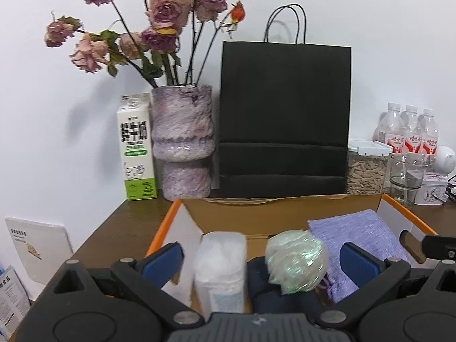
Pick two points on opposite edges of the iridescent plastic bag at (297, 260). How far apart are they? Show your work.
Actual size ≈ 5.7 cm
Edge pixels: (266, 265), (328, 256)
Apparent size = √((328 − 266)² + (265 − 256)²) = 63 px
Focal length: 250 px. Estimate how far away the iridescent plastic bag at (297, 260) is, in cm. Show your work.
Distance = focal length × actual size ÷ apparent size = 250 × 5.7 ÷ 63 = 22.6 cm
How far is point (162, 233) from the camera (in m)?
0.26
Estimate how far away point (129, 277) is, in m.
0.08
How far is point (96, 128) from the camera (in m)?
0.56
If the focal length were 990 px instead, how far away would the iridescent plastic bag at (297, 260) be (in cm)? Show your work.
Distance = focal length × actual size ÷ apparent size = 990 × 5.7 ÷ 63 = 89.6 cm
